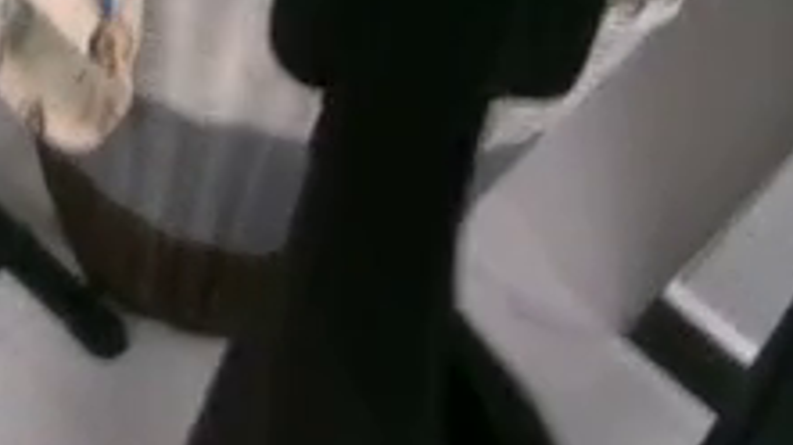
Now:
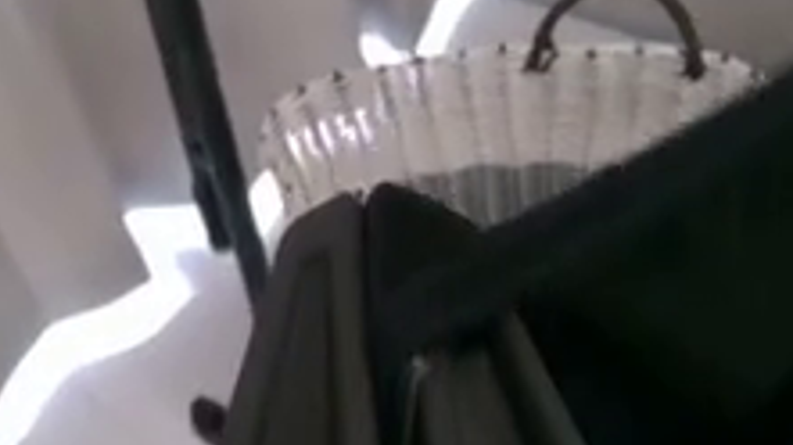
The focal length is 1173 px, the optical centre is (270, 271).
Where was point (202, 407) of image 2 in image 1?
out of view
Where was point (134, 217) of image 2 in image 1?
out of view
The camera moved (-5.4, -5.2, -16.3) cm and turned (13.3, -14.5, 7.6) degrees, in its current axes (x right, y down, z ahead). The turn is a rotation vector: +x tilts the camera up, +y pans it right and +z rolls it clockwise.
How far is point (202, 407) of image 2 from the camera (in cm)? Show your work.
In image 1: out of view, so can't triangulate
Estimated depth ≈ 132.6 cm
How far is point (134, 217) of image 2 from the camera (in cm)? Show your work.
In image 1: out of view, so can't triangulate
Estimated depth ≈ 140.8 cm
